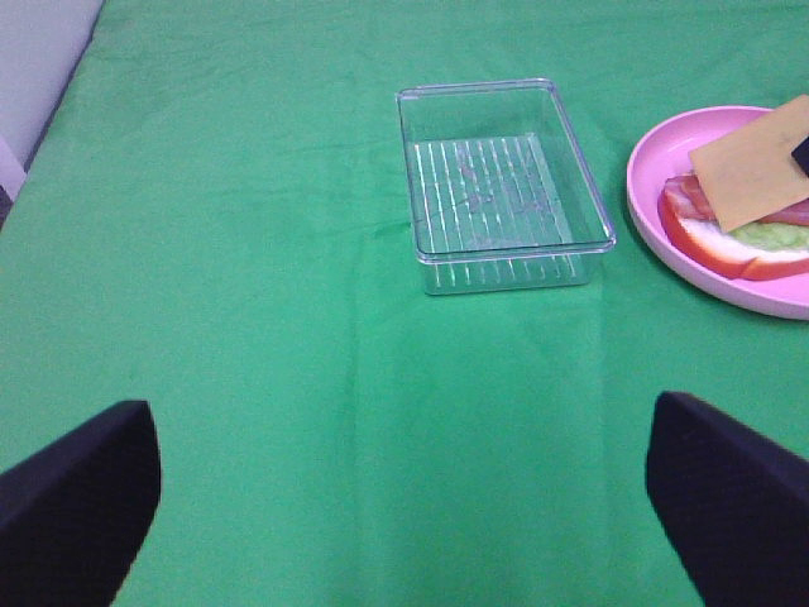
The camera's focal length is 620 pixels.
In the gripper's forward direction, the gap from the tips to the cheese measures 14 in.
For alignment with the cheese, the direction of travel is right.
